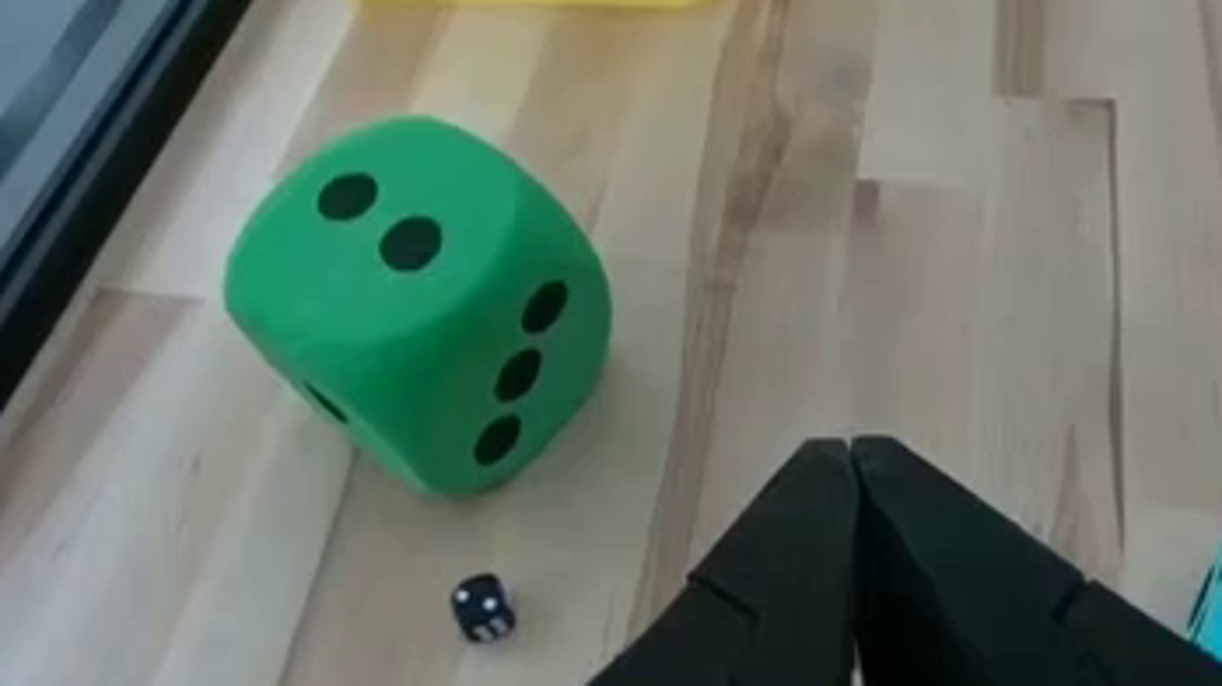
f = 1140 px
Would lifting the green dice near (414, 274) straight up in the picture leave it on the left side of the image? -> Yes
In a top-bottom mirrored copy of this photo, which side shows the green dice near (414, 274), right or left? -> Left
